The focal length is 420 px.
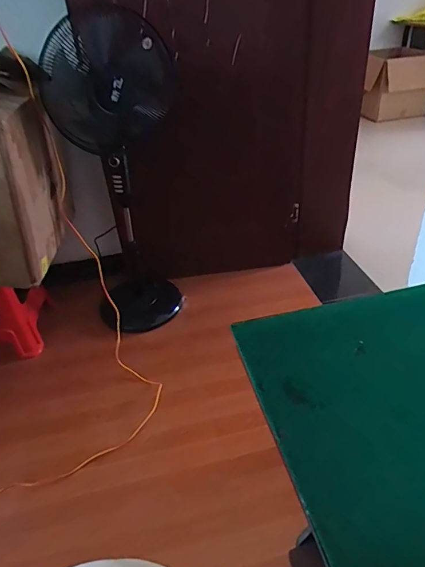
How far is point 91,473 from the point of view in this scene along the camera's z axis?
1.24m

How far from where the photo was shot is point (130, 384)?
4.916ft

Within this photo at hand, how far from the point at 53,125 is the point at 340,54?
1104 millimetres

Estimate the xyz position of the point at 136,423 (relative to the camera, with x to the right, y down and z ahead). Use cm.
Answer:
(-24.2, 45.0, 135.0)

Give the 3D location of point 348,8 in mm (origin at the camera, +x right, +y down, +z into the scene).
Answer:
(480, -968, 1485)

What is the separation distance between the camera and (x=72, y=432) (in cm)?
138.8

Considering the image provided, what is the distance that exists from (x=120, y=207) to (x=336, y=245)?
1073 mm

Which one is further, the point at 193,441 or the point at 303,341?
the point at 193,441

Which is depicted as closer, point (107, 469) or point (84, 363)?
point (107, 469)

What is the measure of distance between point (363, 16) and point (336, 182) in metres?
0.66

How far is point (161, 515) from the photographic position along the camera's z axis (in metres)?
1.19

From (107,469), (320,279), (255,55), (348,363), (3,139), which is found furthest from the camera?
(320,279)

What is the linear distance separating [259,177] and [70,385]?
1.22m

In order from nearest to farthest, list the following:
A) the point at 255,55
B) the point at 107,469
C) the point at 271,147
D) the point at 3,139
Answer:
the point at 3,139, the point at 107,469, the point at 255,55, the point at 271,147

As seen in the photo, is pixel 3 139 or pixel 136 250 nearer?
pixel 3 139

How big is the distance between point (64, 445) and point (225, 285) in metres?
0.91

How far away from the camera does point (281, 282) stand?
72.33 inches

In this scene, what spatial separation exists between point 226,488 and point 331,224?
1.32 m

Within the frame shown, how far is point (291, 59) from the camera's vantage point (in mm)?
1596

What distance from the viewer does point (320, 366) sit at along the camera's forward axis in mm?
545

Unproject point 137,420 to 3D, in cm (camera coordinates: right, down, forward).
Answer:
(-24.2, 44.2, 136.0)

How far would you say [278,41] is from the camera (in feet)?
5.03

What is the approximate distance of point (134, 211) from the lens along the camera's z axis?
1.58 meters
